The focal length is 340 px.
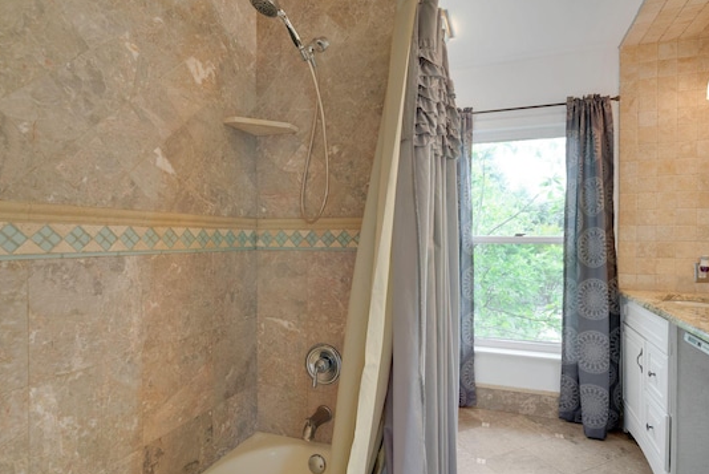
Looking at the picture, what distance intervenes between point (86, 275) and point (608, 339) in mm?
2814

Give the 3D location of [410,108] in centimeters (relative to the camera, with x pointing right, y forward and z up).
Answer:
(17, 97, 37)

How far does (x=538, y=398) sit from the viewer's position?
8.05 feet

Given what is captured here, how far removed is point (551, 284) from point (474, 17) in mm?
1990

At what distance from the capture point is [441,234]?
1078mm

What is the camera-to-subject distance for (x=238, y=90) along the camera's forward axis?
1.43 metres

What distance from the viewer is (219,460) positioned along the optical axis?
51.3 inches

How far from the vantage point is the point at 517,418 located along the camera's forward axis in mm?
2415

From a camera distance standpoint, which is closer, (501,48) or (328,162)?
(328,162)

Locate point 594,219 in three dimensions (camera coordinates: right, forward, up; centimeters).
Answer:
(167, 225, 12)

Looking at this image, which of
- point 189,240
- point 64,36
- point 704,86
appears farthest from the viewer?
point 704,86

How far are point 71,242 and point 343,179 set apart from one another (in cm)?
87

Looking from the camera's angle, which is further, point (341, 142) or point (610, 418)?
point (610, 418)

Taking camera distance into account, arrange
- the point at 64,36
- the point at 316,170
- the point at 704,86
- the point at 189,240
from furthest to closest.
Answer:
the point at 704,86 → the point at 316,170 → the point at 189,240 → the point at 64,36

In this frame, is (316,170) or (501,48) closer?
(316,170)

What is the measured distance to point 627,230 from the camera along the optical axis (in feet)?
7.41

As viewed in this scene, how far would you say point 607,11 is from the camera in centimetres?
201

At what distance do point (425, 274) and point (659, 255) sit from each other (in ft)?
7.44

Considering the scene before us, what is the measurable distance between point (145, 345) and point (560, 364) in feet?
8.65

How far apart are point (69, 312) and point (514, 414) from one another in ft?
9.10

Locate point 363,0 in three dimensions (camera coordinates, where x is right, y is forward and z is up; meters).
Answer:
(0.04, 1.37, 0.94)

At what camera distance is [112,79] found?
3.19 ft

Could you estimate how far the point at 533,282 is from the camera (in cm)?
262
